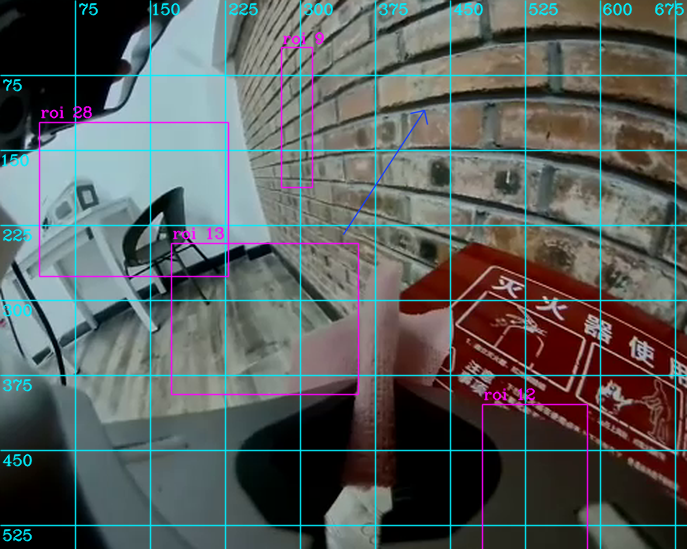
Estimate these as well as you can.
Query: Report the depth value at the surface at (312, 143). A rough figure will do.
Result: 498 mm.
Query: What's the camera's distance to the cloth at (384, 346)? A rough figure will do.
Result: 95 mm.
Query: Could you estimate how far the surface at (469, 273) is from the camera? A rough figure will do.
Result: 166 mm.
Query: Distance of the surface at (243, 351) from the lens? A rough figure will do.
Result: 862 mm.
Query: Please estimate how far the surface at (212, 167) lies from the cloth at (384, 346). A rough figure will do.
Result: 1752 mm.
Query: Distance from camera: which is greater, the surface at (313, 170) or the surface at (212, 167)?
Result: The surface at (212, 167).
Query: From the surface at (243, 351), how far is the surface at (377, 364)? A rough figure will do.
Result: 938 mm.
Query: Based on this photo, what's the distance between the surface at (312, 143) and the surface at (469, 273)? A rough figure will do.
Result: 509 mm.
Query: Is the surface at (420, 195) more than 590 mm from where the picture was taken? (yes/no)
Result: No.
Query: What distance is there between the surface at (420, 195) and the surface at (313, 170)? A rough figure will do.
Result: 371 mm.
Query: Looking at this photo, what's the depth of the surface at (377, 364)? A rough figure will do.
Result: 92 mm.
